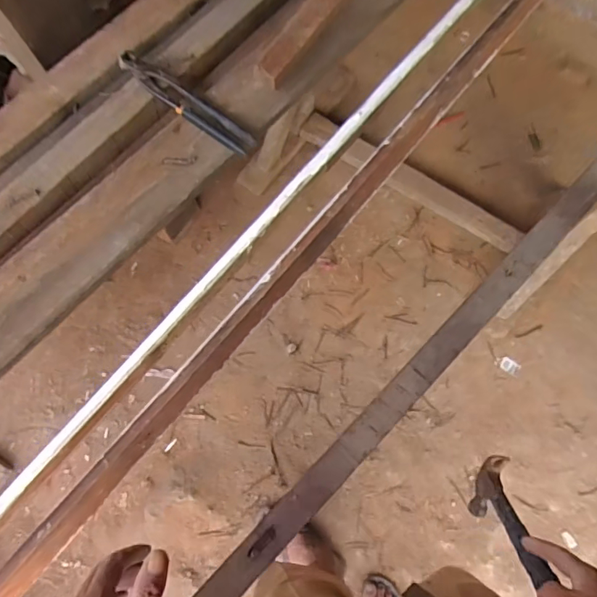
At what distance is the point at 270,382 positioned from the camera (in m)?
1.36

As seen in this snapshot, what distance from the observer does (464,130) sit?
161.3 cm

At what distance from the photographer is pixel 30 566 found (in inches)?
19.84

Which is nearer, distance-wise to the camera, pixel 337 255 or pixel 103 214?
pixel 103 214

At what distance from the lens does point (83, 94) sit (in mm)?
687

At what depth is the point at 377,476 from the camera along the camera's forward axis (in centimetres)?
126.7

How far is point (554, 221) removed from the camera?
2.123 ft

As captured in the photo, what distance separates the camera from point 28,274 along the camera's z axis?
1.913 feet

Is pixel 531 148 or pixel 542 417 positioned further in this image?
pixel 531 148

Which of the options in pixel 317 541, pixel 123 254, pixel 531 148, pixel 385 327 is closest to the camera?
pixel 123 254

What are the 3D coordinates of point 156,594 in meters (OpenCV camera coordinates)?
(-0.122, 0.255, 0.418)

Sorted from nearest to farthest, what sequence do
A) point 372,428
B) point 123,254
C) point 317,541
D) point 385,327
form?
1. point 372,428
2. point 123,254
3. point 317,541
4. point 385,327

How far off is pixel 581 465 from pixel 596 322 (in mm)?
418

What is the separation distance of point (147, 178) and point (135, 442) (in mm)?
331

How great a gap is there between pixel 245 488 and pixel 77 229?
871 mm

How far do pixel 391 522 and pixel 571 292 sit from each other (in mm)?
861

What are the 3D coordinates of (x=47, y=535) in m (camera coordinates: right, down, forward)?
(-0.264, 0.249, 0.510)

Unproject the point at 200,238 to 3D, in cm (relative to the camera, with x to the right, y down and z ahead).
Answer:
(-30.3, -18.4, 150.4)

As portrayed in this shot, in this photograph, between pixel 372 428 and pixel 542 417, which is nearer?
pixel 372 428

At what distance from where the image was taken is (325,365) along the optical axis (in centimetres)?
138.8

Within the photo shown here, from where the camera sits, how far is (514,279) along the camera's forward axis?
61.2 cm

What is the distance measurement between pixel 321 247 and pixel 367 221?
0.91m

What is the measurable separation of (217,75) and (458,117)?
1.15 m
